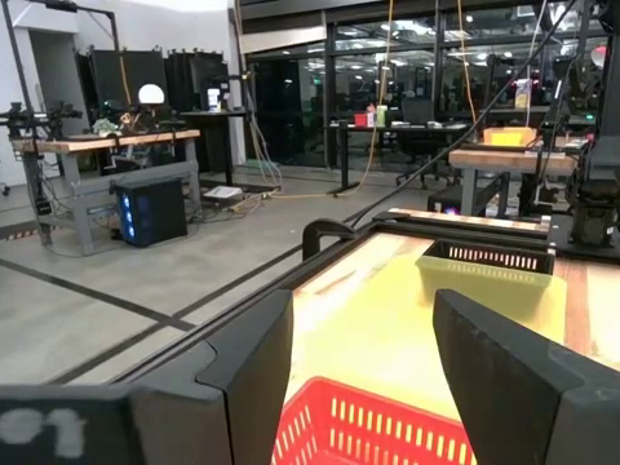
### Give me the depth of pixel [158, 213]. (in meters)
3.47 m

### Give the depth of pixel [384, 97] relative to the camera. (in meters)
4.92 m

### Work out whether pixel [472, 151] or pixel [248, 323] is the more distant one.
pixel [472, 151]

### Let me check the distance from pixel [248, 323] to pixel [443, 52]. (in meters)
5.17 m

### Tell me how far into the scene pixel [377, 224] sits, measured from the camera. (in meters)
0.82 m

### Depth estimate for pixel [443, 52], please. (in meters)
4.59 m

